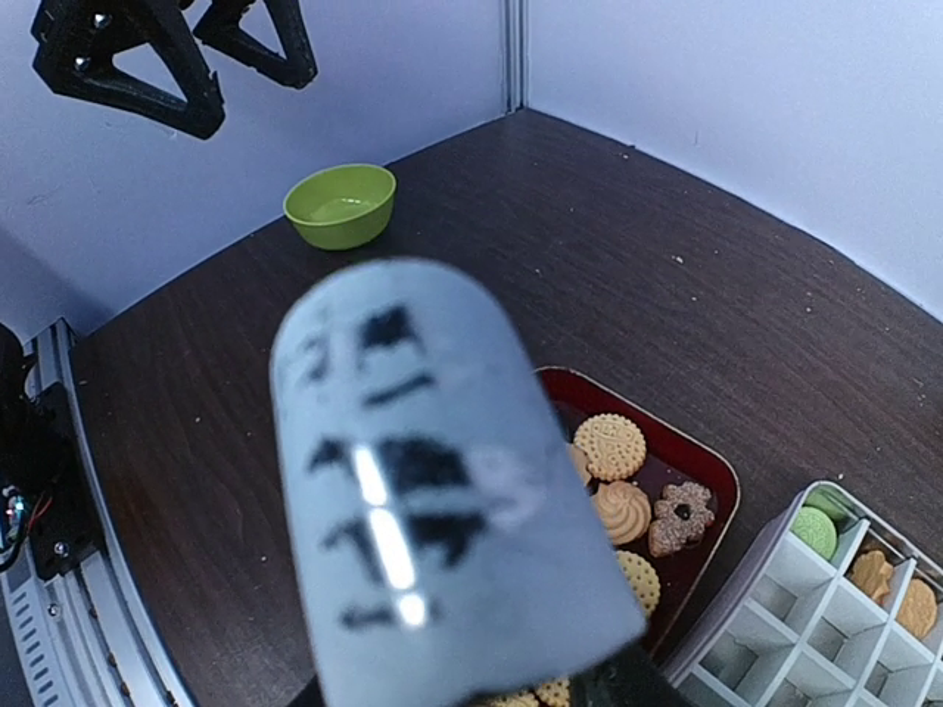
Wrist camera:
**Question:** Suppose I rotate this shot 90° counterclockwise to make it portrait. Will the green cookie at (814,526) sit higher or lower in the frame than the nut-flecked cookie at (610,441)?
1: higher 2: lower
**Answer:** 1: higher

**Question:** Splitting the image down the middle, would the left piece hold more or less of the green cookie at (814,526) than the right piece?
1: more 2: less
**Answer:** 2: less

